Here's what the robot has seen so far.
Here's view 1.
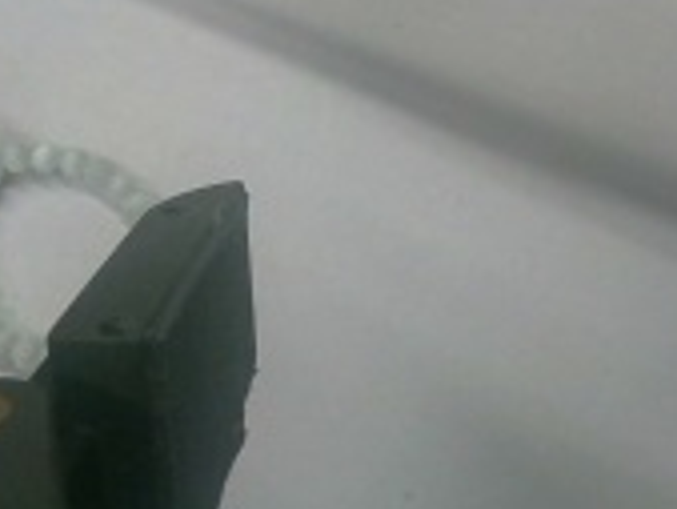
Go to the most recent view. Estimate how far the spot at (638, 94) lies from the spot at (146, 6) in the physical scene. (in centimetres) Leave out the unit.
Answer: 10.9
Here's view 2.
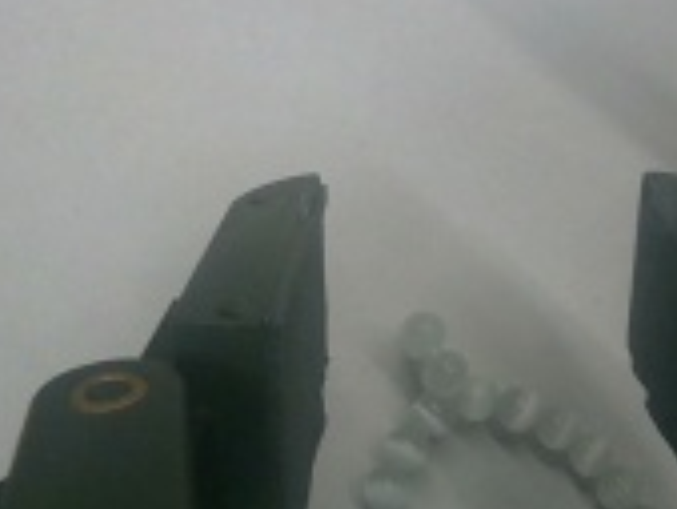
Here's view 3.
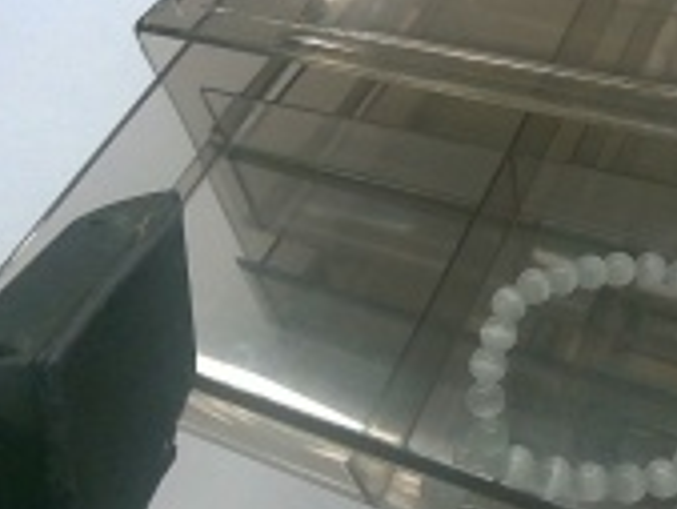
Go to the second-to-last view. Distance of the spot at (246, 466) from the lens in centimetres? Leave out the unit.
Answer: 7.7
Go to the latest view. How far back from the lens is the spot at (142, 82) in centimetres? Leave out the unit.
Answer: 34.9
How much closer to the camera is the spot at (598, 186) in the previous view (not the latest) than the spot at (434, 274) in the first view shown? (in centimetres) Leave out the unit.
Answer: 2.8
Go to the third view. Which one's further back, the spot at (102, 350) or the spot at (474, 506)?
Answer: spot at (474, 506)
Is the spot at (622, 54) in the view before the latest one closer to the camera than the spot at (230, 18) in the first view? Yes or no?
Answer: yes
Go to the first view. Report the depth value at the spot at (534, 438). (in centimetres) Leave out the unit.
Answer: 14.1
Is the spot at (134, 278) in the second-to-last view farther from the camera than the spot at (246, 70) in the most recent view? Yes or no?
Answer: no
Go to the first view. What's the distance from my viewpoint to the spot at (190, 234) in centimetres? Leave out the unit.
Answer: 9.1
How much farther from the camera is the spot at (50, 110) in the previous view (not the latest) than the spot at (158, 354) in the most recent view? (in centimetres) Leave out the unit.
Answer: 5.1
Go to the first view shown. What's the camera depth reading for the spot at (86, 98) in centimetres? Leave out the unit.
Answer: 18.6
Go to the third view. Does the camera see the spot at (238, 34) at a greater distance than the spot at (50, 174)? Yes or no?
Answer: no
